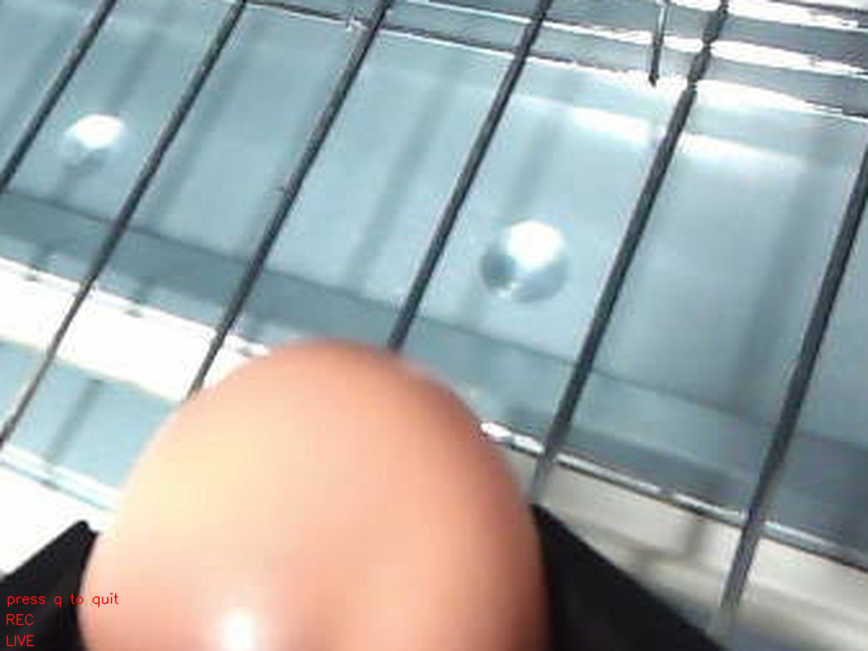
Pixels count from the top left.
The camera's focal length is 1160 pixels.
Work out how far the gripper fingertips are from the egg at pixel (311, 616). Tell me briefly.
It measures 0.038 meters.
